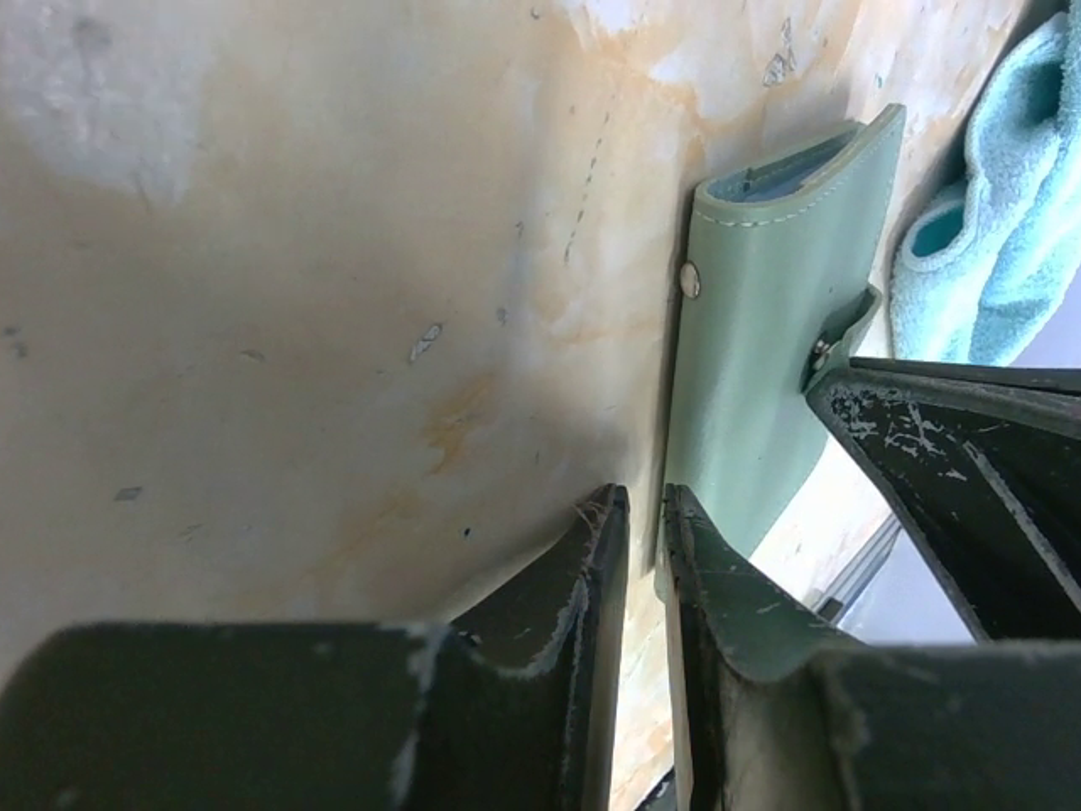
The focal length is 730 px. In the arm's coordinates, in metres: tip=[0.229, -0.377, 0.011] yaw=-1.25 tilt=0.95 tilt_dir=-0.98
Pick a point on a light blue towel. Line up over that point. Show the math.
Light blue towel: at (997, 240)
Where the gripper would land: (616, 488)
Error right in the picture ≈ 0.189 m
Error up in the picture ≈ -0.006 m (as if seen from straight overhead; perspective puts the point's pixel above the landing spot)
Picture right, in the arm's axes = (cos(yaw), sin(yaw)) = (cos(-1.25), sin(-1.25)) = (0.315, -0.949)
Picture up, in the arm's axes = (-sin(yaw), cos(yaw)) = (0.949, 0.315)
Move = error right × picture right + error up × picture up = 0.189 × (0.315, -0.949) + (-0.006) × (0.949, 0.315) = (0.054, -0.181) m
Target = tip + move = (0.229, -0.377) + (0.054, -0.181) = (0.283, -0.558) m
Distance to move = √(0.054² + (-0.181)²) = 0.189 m
Already lined up (within 0.02 m)? 0.189 ≥ 0.02, so no
